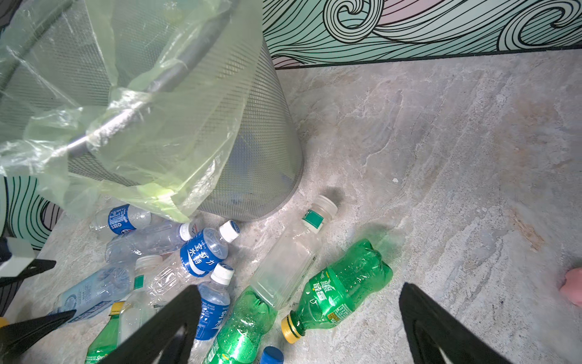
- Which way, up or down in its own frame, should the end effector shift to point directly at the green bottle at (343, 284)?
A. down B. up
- A
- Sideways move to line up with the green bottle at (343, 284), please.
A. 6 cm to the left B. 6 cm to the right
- B
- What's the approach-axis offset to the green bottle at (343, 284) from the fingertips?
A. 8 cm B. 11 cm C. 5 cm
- B
